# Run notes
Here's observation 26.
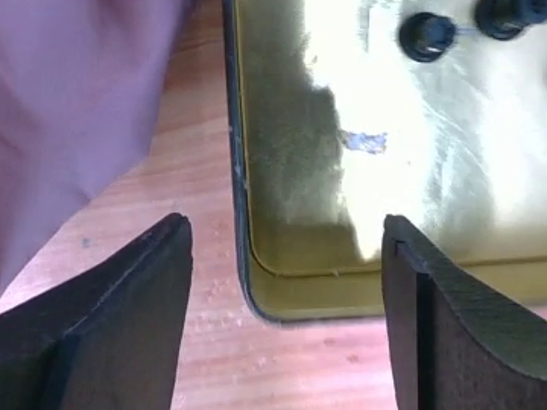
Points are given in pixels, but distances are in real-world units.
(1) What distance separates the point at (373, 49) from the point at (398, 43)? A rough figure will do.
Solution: around 9 mm
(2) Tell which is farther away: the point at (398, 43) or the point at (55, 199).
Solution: the point at (398, 43)
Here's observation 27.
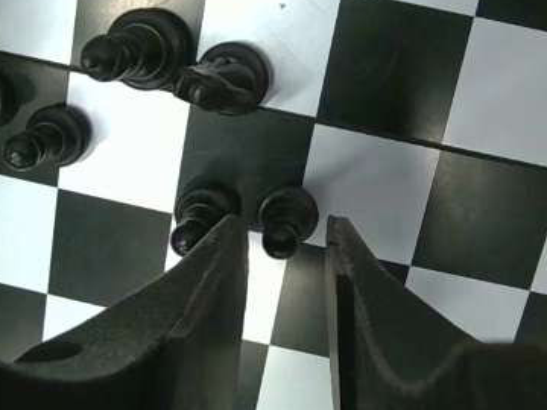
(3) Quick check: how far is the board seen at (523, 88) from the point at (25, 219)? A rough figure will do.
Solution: around 133 mm
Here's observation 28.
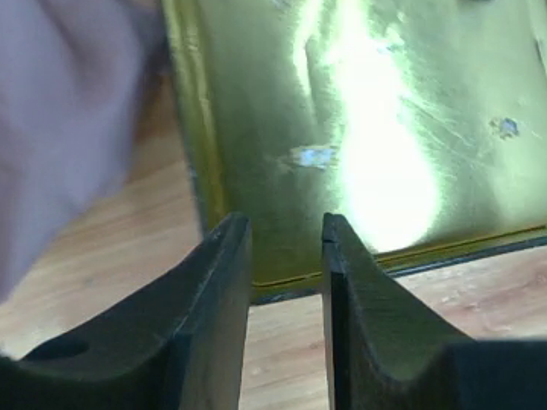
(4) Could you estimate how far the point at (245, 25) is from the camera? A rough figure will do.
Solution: around 270 mm
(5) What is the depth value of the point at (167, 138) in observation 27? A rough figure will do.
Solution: around 166 mm
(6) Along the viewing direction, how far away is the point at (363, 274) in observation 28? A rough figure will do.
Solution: around 104 mm
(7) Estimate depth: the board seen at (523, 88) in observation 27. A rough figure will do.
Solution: around 150 mm
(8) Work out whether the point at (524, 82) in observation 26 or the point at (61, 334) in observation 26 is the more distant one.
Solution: the point at (524, 82) in observation 26
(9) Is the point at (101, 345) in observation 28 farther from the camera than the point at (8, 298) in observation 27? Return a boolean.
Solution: false
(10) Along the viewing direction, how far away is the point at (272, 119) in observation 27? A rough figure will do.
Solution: around 161 mm
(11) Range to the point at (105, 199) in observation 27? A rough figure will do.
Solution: around 174 mm
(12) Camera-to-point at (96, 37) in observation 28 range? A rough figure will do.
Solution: around 242 mm
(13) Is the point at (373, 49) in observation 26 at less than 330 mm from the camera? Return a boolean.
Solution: true
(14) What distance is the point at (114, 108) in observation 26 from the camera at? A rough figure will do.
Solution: around 177 mm
